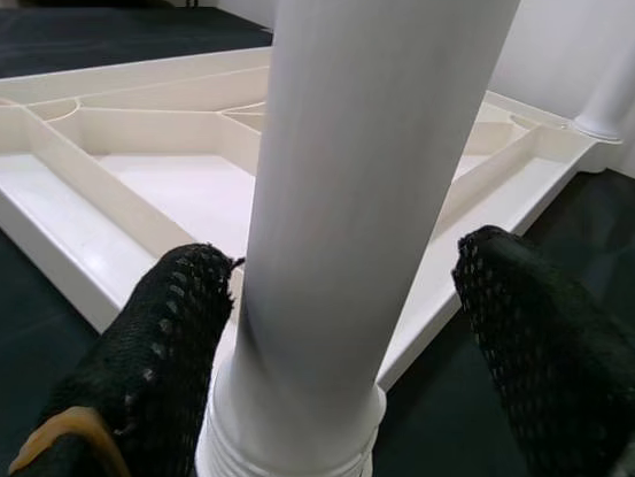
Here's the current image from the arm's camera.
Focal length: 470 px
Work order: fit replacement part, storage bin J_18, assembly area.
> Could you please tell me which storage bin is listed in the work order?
The storage bin listed is J_18.
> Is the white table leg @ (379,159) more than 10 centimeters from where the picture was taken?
no
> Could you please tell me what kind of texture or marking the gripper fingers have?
Rough black with small pale dots
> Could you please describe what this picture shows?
A gripper with two black, textured fingers is positioned around a white cylindrical post attached to a white ribbed panel, with another white post in the background.
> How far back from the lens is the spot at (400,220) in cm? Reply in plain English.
It's 8.0 centimeters away.
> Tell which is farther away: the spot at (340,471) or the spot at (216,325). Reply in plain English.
The spot at (340,471), I'd say.
